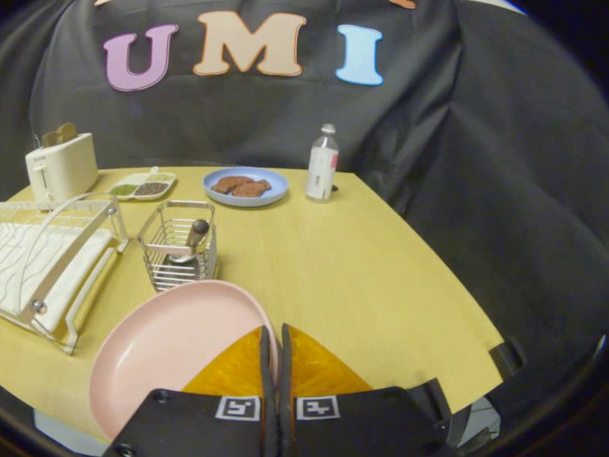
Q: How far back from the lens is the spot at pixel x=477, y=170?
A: The depth is 68.1 cm.
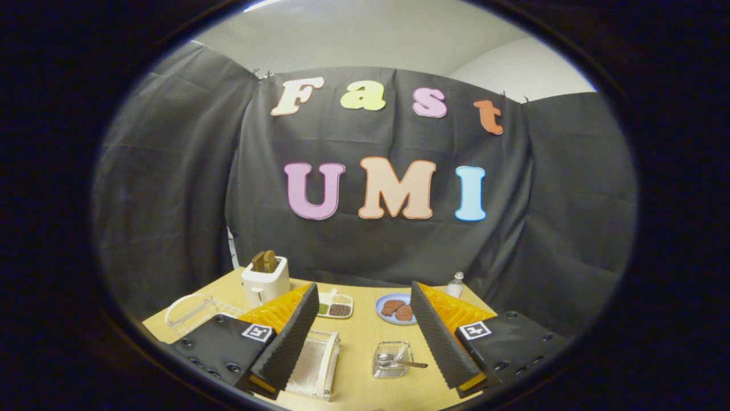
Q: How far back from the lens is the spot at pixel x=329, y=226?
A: The depth is 87.4 cm.
